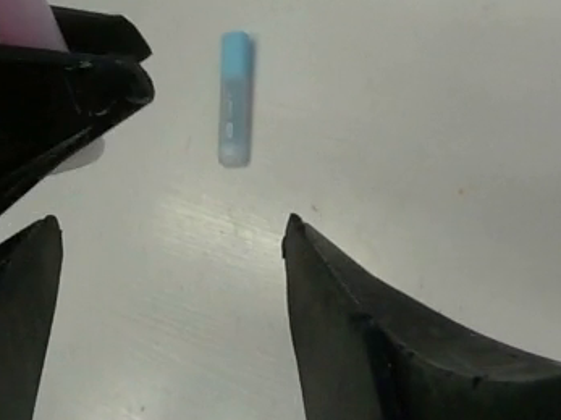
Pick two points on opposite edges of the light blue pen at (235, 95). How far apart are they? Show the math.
True size ≈ 11.8 cm
Edges: (234, 167), (237, 31)
Size in pixels = √((237 - 234)² + (167 - 31)²) = 136 px
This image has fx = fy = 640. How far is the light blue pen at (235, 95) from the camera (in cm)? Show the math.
Depth = focal length · true size / size in pixels = 640 · 11.8 / 136 = 55.5 cm
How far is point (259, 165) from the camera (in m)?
0.525
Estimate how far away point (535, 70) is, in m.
0.472
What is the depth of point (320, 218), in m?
0.494
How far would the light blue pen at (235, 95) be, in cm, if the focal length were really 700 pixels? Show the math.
Depth = focal length · true size / size in pixels = 700 · 11.8 / 136 = 60.7 cm
